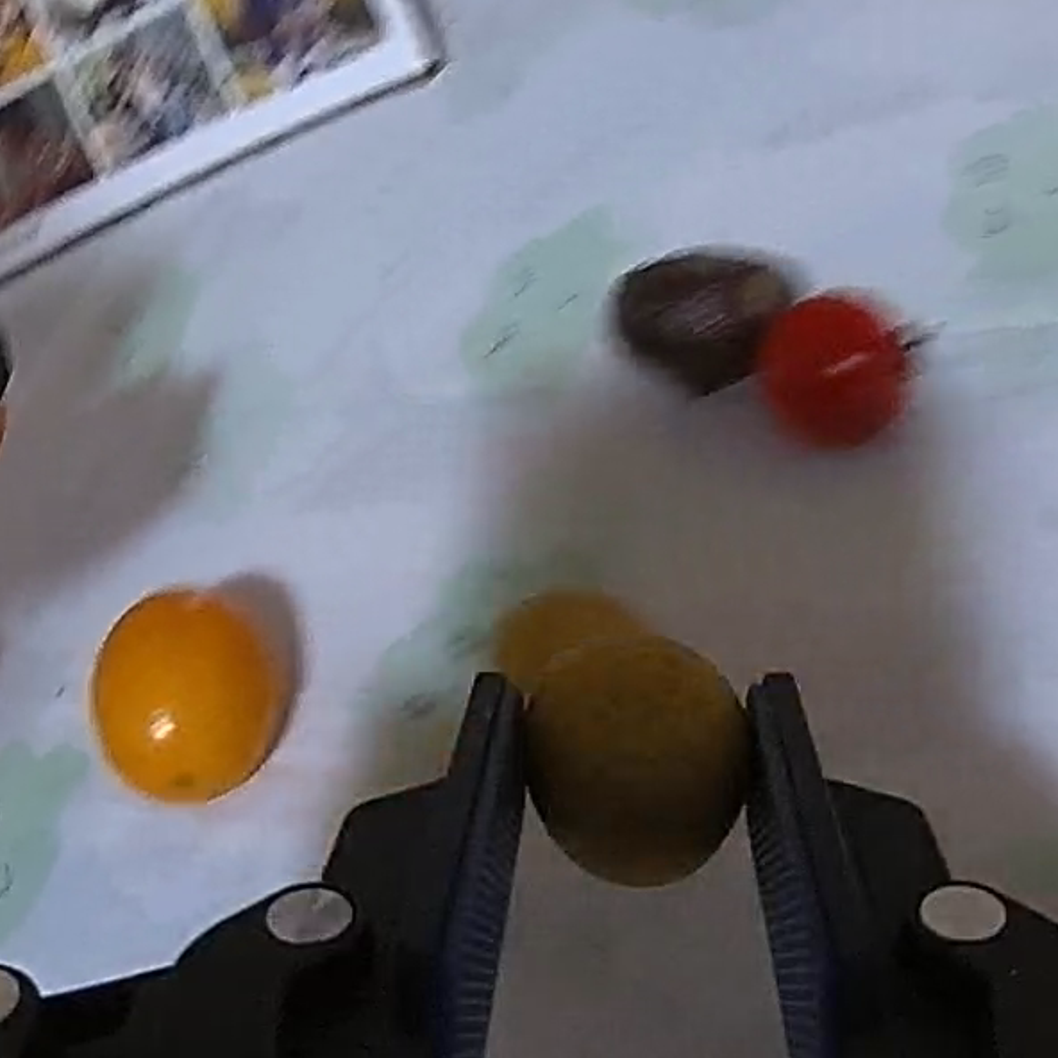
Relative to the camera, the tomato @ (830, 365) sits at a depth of 7.9 inches.
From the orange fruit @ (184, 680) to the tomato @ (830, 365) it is 5.1 inches.
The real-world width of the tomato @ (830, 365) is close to 1.1 inches.
